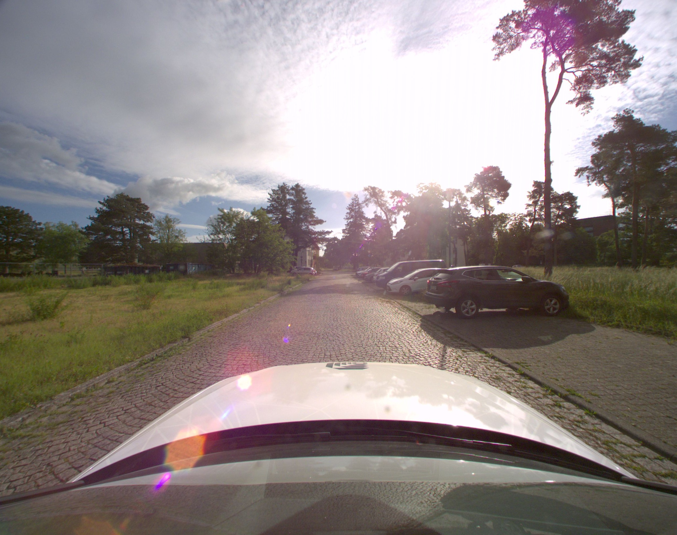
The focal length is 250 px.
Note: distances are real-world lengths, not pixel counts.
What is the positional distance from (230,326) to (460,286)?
676 centimetres

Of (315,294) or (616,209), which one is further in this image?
(616,209)

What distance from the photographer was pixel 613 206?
37511 mm

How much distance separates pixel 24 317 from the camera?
25.8 feet

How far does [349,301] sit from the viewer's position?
11134mm

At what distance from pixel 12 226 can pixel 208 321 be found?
317ft

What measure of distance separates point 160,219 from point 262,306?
211 ft

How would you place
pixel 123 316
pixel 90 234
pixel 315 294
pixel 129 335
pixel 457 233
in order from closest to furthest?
1. pixel 129 335
2. pixel 123 316
3. pixel 315 294
4. pixel 90 234
5. pixel 457 233

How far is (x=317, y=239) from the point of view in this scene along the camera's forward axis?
5928 cm

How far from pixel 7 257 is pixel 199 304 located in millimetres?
88277

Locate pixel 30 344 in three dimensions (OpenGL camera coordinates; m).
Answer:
(-5.97, -1.48, -4.83)

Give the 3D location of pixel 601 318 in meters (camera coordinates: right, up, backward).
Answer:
(6.93, -1.40, -6.80)

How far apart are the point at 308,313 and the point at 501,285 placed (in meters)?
6.03

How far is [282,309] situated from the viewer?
9261 millimetres

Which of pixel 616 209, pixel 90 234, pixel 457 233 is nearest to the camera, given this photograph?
pixel 616 209

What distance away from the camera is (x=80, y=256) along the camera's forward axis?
5195 centimetres

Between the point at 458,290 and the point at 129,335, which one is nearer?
the point at 129,335

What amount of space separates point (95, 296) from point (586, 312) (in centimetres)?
2119

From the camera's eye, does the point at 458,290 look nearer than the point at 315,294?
Yes

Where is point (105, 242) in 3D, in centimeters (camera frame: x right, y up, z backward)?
(-5272, 508, -5616)

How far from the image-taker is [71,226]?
196 ft

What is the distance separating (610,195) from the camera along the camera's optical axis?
37.1 meters

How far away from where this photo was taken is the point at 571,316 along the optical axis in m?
7.44
